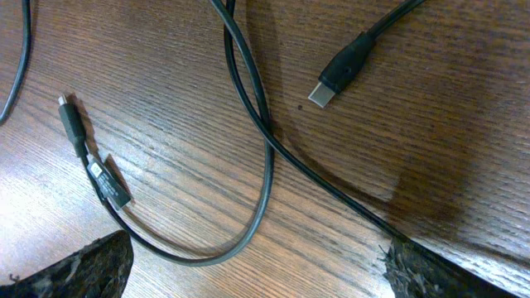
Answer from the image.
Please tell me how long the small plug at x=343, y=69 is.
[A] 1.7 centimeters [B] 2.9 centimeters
B
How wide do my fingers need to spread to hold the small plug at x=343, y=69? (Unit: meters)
0.010 meters
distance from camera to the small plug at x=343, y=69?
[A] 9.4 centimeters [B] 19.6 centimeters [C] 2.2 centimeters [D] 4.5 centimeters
A
